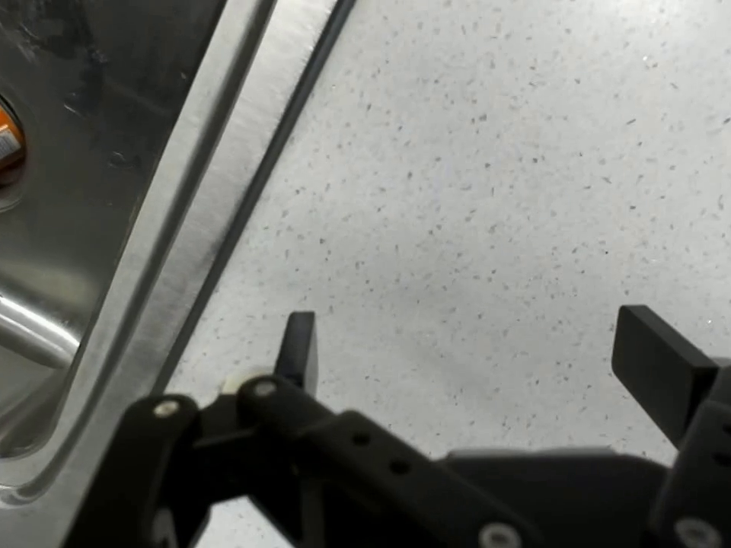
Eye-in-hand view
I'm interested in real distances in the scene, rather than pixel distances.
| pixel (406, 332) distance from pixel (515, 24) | 160 mm |
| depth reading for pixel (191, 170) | 272 mm |
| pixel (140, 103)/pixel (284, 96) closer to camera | Pixel (284, 96) |
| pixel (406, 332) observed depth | 305 mm |
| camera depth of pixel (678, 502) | 76 mm |
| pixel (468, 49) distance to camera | 257 mm |
